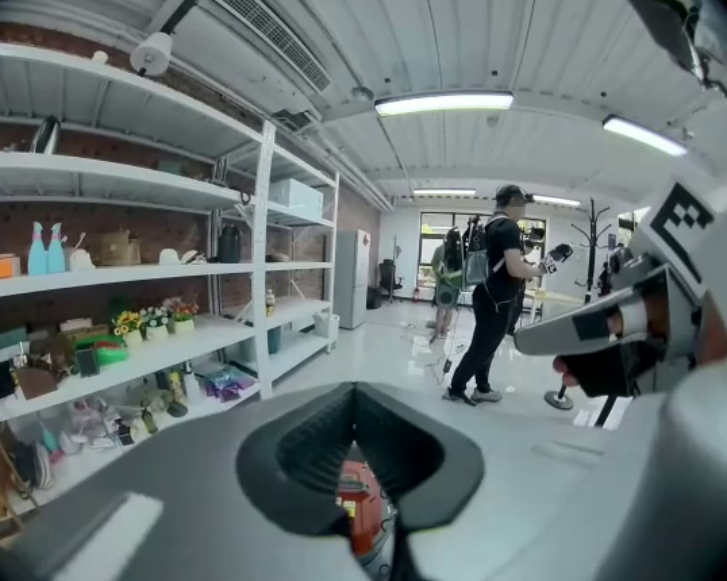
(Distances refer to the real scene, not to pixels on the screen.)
Euclidean pixel column 543, row 296–pixel column 429, row 212 - 365 cm
sensor-to-pixel column 543, row 296 distance - 250 cm
pixel column 181, row 254 z-depth - 120 cm
pixel column 235, row 265 z distance from camera - 102 cm
pixel column 302, row 242 distance to camera - 256 cm
